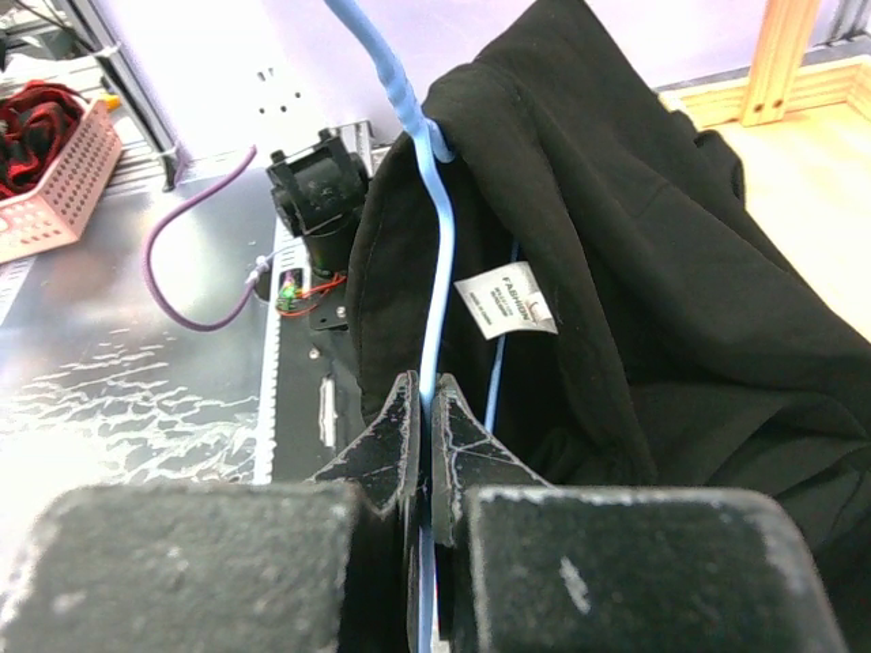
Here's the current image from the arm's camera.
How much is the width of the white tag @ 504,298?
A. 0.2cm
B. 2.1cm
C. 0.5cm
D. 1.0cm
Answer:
B. 2.1cm
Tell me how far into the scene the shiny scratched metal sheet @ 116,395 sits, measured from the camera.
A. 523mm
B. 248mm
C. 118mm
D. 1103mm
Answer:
A. 523mm
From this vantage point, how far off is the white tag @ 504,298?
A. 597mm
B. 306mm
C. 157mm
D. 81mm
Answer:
C. 157mm
